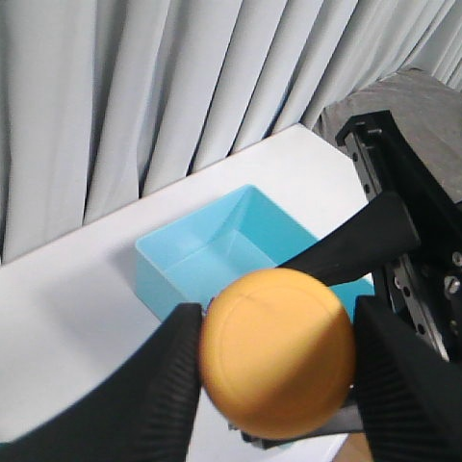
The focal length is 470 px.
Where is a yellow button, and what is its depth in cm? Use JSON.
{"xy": [278, 344], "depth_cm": 10.8}
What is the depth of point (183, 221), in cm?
67.2
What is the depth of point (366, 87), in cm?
143.4
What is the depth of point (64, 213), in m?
0.67
